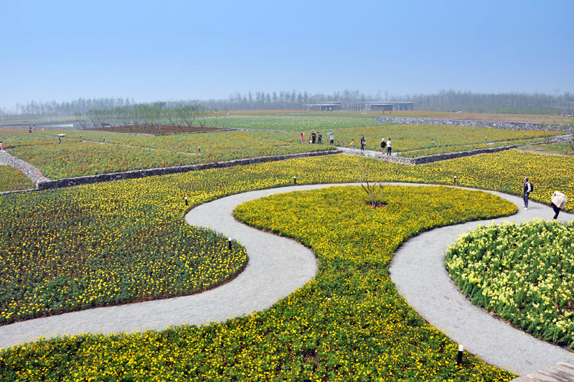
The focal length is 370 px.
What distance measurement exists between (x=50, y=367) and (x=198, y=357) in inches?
140

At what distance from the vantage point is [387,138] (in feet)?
179

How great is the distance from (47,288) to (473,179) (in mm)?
27614

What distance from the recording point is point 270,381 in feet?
27.2

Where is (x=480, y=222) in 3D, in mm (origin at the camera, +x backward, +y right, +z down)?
(-18562, 9817, 1585)

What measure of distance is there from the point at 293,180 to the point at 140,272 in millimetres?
16271

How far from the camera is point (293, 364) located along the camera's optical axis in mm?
8805

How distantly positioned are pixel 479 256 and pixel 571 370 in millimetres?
6656

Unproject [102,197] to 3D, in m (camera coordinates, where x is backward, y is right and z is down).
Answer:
(-23.73, -11.95, 0.40)

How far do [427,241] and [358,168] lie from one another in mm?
16749

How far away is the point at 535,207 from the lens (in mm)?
20906

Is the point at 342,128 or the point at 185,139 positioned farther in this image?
the point at 342,128

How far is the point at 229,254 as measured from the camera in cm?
1475

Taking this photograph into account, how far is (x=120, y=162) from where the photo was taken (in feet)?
116

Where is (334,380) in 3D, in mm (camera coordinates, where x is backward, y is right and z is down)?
(-8281, 1081, 4282)

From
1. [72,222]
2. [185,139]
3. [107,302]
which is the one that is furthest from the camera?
[185,139]

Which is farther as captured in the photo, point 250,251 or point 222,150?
point 222,150

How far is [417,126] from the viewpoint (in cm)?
7575

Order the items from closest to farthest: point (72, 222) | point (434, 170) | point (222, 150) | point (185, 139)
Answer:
point (72, 222) → point (434, 170) → point (222, 150) → point (185, 139)

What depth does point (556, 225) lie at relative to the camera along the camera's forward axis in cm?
1561

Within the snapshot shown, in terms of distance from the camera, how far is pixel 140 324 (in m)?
10.6

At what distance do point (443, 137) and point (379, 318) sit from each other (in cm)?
4981

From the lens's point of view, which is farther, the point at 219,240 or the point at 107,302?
the point at 219,240
